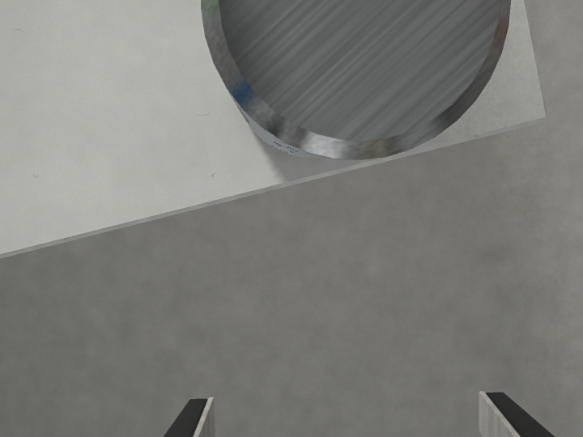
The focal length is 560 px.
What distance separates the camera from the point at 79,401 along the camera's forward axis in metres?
1.222

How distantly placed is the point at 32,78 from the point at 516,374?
126.9 centimetres

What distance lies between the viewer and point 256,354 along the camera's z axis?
1.228m

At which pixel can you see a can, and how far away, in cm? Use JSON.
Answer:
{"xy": [354, 69], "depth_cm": 11.5}

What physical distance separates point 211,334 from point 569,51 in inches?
38.61

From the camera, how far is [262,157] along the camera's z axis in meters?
0.237

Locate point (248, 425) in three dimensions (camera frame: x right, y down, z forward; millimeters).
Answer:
(-97, 463, 1245)

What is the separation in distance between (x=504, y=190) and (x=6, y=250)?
1139mm

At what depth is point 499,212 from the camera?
3.990ft

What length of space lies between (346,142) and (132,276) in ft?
3.752

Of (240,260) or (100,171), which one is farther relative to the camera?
(240,260)

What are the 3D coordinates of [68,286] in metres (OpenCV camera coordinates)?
(-0.478, 0.145, 1.192)

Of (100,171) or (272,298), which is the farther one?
(272,298)

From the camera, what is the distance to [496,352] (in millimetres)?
1252

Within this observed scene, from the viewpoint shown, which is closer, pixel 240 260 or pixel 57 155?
pixel 57 155

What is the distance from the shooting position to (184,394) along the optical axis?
4.037 feet

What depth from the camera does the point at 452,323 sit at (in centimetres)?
124.0

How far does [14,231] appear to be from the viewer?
0.775ft
